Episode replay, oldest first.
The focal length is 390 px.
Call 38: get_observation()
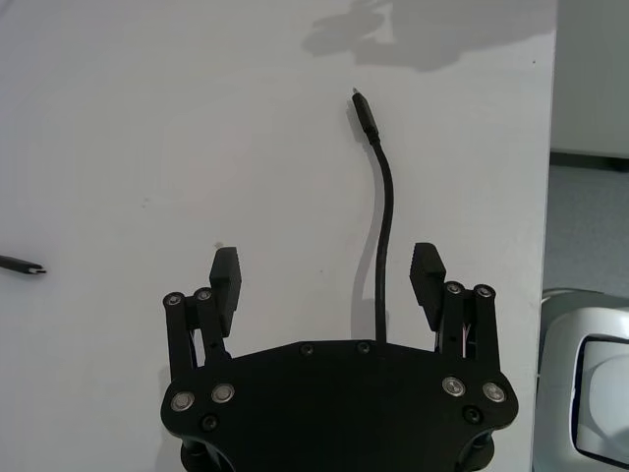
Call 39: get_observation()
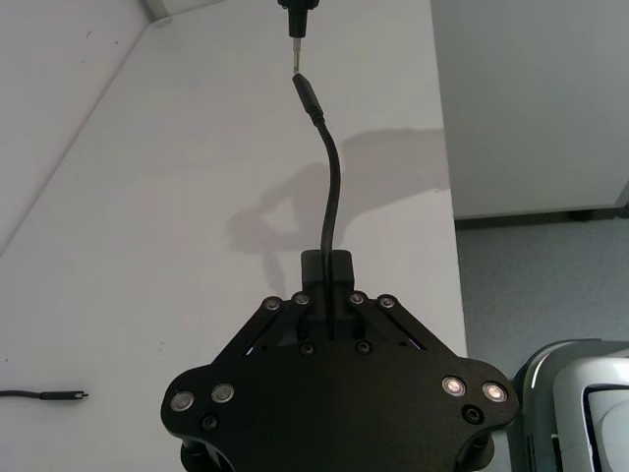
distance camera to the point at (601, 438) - 68.8 centimetres.
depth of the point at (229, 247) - 35.0 centimetres.
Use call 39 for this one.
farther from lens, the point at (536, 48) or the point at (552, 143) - The point at (552, 143).
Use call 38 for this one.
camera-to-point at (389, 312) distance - 20.5 centimetres.
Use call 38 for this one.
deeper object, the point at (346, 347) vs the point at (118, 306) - The point at (118, 306).
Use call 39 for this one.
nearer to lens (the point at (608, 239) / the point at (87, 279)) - The point at (87, 279).
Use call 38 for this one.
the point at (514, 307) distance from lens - 19.9 centimetres.
